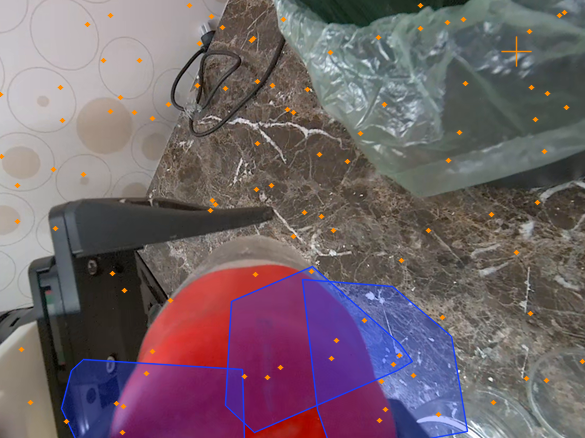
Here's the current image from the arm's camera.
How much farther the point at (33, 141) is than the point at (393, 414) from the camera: 0.498 m.
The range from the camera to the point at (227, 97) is 0.597 m.
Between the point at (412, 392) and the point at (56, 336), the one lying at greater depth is the point at (412, 392).
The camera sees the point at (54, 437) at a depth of 0.134 m.
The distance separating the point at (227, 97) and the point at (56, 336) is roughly 0.516 m.
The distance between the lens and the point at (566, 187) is 0.315 m.
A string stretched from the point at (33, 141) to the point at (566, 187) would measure 0.741 m.
